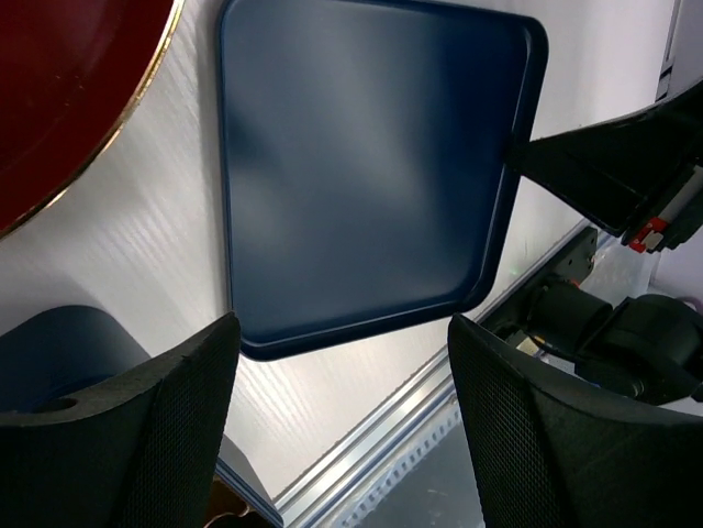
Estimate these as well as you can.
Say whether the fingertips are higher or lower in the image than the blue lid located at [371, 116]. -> Lower.
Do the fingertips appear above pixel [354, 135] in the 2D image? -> No.
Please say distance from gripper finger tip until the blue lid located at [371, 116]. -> 12.8 centimeters.
